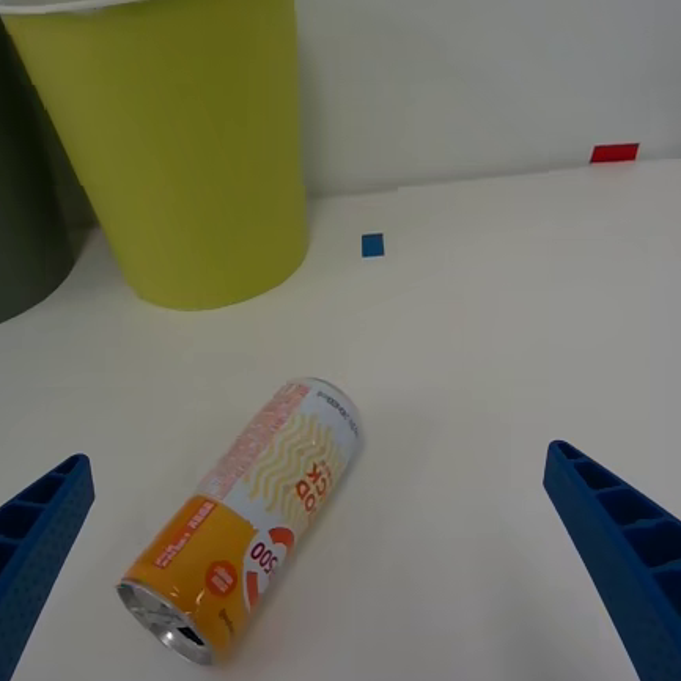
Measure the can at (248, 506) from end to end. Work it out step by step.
True size ≈ 14.1 cm
Endpoints: (160, 640), (330, 384)
Size in pixels = √((330 − 160)² + (640 − 384)²) = 307 px
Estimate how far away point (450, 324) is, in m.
0.434
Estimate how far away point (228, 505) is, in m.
0.270
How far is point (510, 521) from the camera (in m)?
0.303
